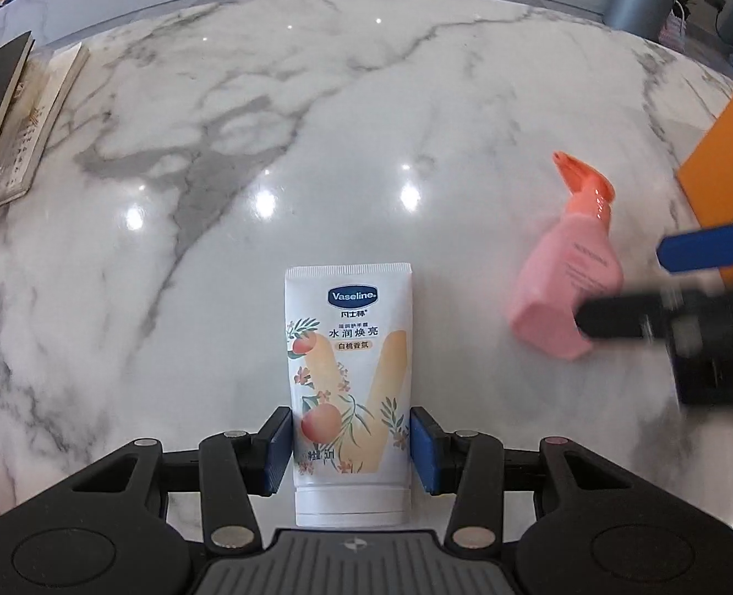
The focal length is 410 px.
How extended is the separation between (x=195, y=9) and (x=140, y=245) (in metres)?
0.300

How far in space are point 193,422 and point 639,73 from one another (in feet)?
1.553

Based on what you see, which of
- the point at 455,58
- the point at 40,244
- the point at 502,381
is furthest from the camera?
the point at 455,58

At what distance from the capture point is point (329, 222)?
0.662 ft

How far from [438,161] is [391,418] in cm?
15.0

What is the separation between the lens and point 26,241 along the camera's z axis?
0.196 m

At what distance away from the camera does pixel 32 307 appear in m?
0.177

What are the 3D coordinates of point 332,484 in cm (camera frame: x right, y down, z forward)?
(-1.1, 6.2, 12.7)

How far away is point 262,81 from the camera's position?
253 mm

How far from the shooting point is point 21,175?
0.208 meters

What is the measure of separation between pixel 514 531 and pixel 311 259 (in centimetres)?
15.1

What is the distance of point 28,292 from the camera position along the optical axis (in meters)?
0.181

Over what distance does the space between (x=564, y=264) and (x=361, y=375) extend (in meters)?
0.090

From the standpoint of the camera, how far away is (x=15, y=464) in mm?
140

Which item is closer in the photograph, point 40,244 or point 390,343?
point 390,343

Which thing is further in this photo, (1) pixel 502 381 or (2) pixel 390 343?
(1) pixel 502 381

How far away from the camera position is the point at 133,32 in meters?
0.306

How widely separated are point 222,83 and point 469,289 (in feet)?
0.724

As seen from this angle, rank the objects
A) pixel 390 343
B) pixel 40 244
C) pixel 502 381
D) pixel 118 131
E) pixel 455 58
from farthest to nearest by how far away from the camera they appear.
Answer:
pixel 455 58, pixel 118 131, pixel 40 244, pixel 502 381, pixel 390 343

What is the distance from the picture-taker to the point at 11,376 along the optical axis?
159 millimetres

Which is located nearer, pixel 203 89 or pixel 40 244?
pixel 40 244

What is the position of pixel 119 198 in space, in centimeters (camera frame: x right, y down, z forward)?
(-14.6, -6.1, 20.8)

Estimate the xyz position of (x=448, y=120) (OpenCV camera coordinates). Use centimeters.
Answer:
(5.2, -11.2, 23.9)
